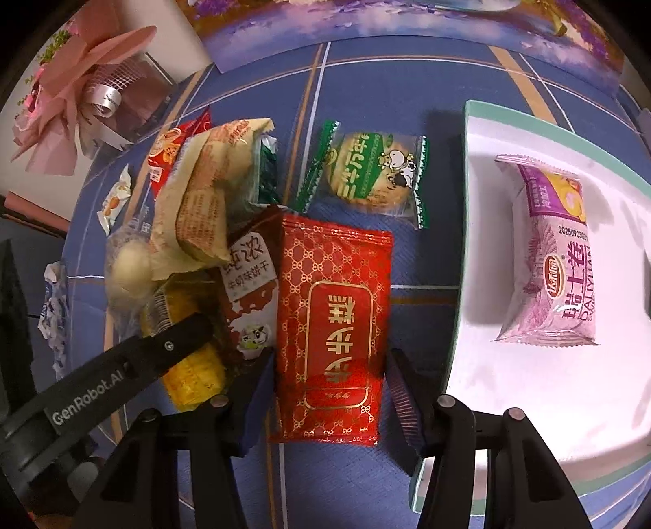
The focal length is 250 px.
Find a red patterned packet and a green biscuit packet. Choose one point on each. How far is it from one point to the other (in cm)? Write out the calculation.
Red patterned packet: pixel (335, 270), depth ≈ 11.6 cm
Green biscuit packet: pixel (374, 171), depth ≈ 12.3 cm
Difference in the image plane ≈ 5.8 cm
Depth difference = 12.3 − 11.6 = 0.7 cm
Total distance = √(difference in the image plane² + depth difference²) = √(5.8² + 0.7²) = 5.8 cm
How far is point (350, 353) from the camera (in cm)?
11.2
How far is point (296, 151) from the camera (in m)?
0.165
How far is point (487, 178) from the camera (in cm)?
12.1
